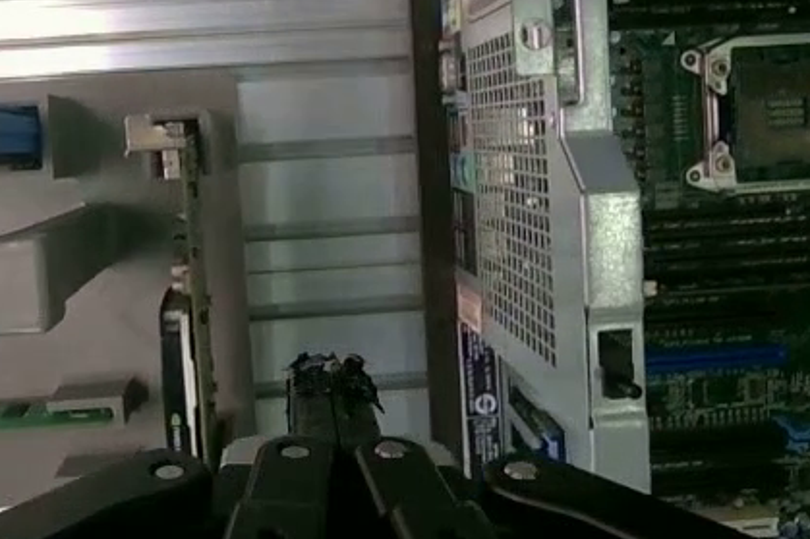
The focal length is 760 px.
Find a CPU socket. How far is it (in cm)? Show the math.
Pixel: (787, 97)
Edges: (780, 35), (785, 190)
Size in the image = sqrt((785 - 780)**2 + (190 - 35)**2) = 155 px
Physical size ~ 7.5 cm
Depth = focal length * physical size / size in the image = 760 * 7.5 / 155 = 36.8 cm
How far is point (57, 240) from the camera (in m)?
0.253
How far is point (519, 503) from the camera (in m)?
0.097
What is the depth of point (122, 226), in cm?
37.0
